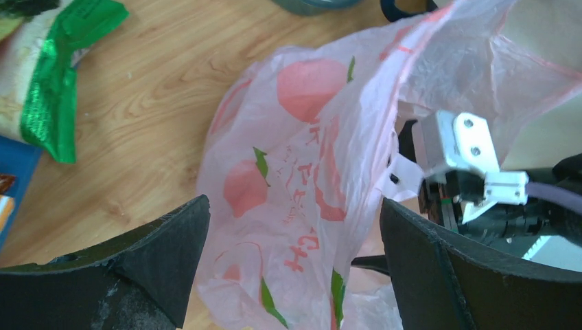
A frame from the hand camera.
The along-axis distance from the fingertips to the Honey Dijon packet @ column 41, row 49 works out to 141 mm.
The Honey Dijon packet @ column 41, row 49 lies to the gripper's left.
